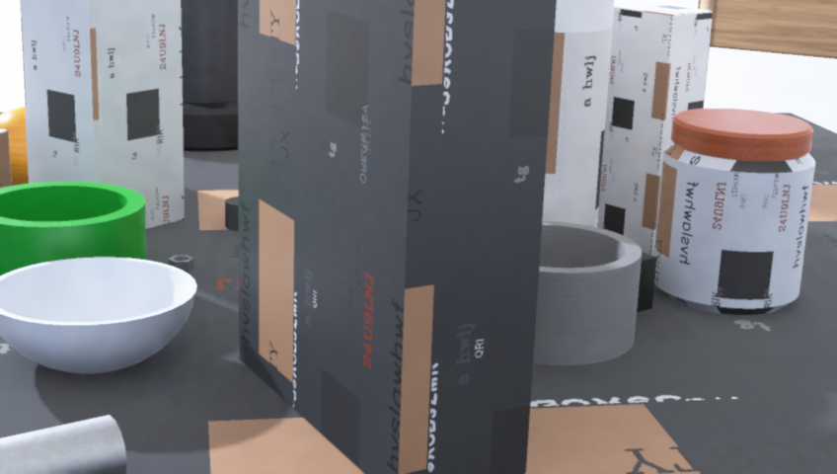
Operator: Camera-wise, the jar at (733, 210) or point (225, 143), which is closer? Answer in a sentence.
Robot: Of the two, the jar at (733, 210) and point (225, 143), the one nearest the camera is the jar at (733, 210).
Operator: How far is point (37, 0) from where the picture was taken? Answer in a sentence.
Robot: In this image, the depth of point (37, 0) is roughly 796 mm.
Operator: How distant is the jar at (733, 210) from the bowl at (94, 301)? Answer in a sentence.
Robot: The actual distance between the bowl at (94, 301) and the jar at (733, 210) is close to 340 mm.
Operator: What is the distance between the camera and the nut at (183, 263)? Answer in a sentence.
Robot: Relative to the camera, the nut at (183, 263) sits at a depth of 758 mm.
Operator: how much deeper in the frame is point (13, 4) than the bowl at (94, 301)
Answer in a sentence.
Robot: The additional distance from the camera to point (13, 4), beyond the bowl at (94, 301), is 3294 mm.
